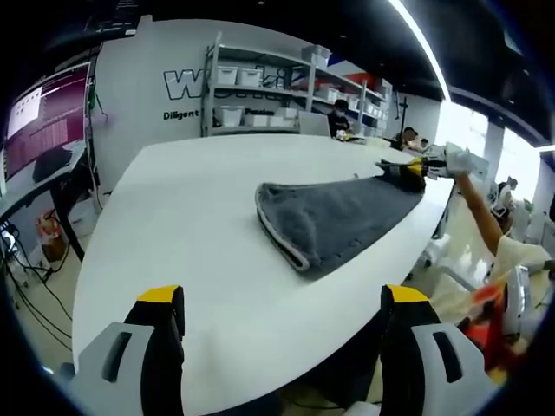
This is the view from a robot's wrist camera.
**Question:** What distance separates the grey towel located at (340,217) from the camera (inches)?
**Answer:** 10.6 inches

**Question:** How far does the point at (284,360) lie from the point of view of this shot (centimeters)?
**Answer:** 10.7 centimeters

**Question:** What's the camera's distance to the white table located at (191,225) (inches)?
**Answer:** 9.8 inches

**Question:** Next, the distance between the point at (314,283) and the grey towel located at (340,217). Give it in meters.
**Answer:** 0.122 meters

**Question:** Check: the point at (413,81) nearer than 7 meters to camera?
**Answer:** Yes

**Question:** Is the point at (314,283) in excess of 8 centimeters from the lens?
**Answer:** Yes

